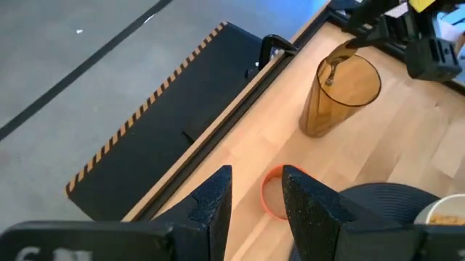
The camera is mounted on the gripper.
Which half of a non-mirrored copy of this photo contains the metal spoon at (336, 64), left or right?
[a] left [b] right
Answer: [b]
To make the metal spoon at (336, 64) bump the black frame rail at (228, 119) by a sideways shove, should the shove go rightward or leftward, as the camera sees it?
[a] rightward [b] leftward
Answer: [b]
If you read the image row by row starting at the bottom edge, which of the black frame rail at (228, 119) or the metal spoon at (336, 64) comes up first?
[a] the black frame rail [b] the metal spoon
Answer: [a]
